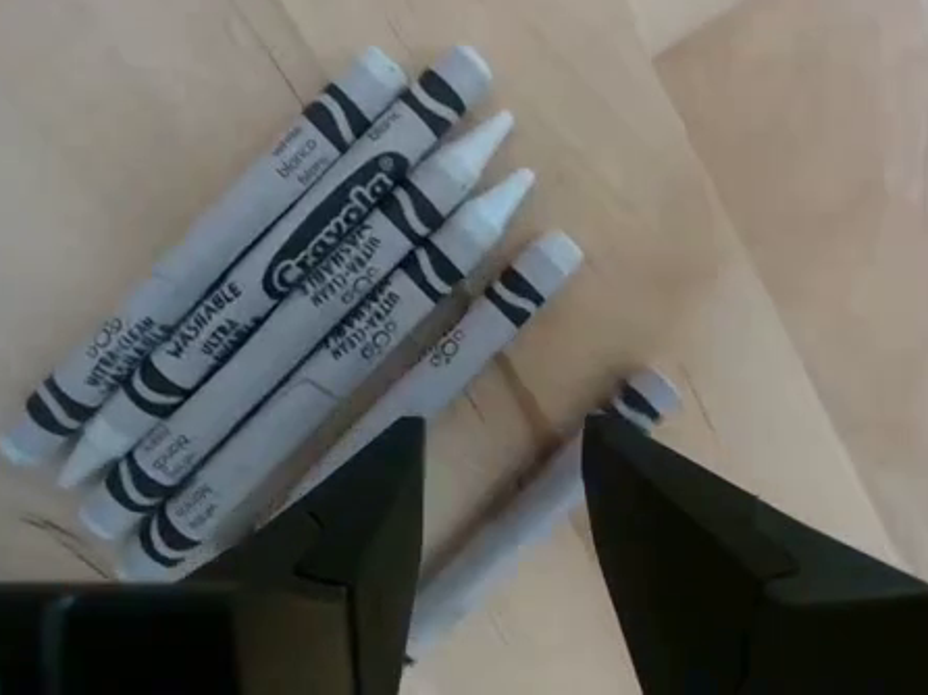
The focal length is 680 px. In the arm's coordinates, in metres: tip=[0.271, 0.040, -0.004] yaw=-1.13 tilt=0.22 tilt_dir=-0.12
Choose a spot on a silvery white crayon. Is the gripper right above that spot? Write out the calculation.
Silvery white crayon: pixel (356, 184)
Spot straight below the gripper: (503, 421)
Error right in the picture ≈ -0.024 m
Error up in the picture ≈ 0.040 m
Picture right, in the arm's axes = (cos(yaw), sin(yaw)) = (cos(-1.13), sin(-1.13)) = (0.427, -0.904)
Picture up, in the arm's axes = (-sin(yaw), cos(yaw)) = (0.904, 0.427)
Move = error right · picture right + error up · picture up = -0.024 · (0.427, -0.904) + 0.040 · (0.904, 0.427) = (0.026, 0.039) m
New position = tip + move = (0.271, 0.040) + (0.026, 0.039) = (0.297, 0.079) m
Distance to move = √(0.026² + 0.039²) = 0.047 m
Lined up (within 0.02 m)? 0.047 ≥ 0.02, so no
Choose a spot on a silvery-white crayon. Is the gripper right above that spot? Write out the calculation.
Silvery-white crayon: pixel (356, 98)
Spot straight below the gripper: (503, 421)
Error right in the picture ≈ -0.024 m
Error up in the picture ≈ 0.052 m
Picture right, in the arm's axes = (cos(yaw), sin(yaw)) = (cos(-1.13), sin(-1.13)) = (0.427, -0.904)
Picture up, in the arm's axes = (-sin(yaw), cos(yaw)) = (0.904, 0.427)
Move = error right · picture right + error up · picture up = -0.024 · (0.427, -0.904) + 0.052 · (0.904, 0.427) = (0.037, 0.044) m
New position = tip + move = (0.271, 0.040) + (0.037, 0.044) = (0.308, 0.084) m
Distance to move = √(0.037² + 0.044²) = 0.057 m
Lined up (within 0.02 m)? 0.057 ≥ 0.02, so no
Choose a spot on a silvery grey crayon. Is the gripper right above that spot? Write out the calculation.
Silvery grey crayon: pixel (413, 213)
Spot straight below the gripper: (503, 421)
Error right in the picture ≈ -0.016 m
Error up in the picture ≈ 0.035 m
Picture right, in the arm's axes = (cos(yaw), sin(yaw)) = (cos(-1.13), sin(-1.13)) = (0.427, -0.904)
Picture up, in the arm's axes = (-sin(yaw), cos(yaw)) = (0.904, 0.427)
Move = error right · picture right + error up · picture up = -0.016 · (0.427, -0.904) + 0.035 · (0.904, 0.427) = (0.025, 0.029) m
New position = tip + move = (0.271, 0.040) + (0.025, 0.029) = (0.296, 0.069) m
Distance to move = √(0.025² + 0.029²) = 0.038 m
Lined up (within 0.02 m)? 0.038 ≥ 0.02, so no
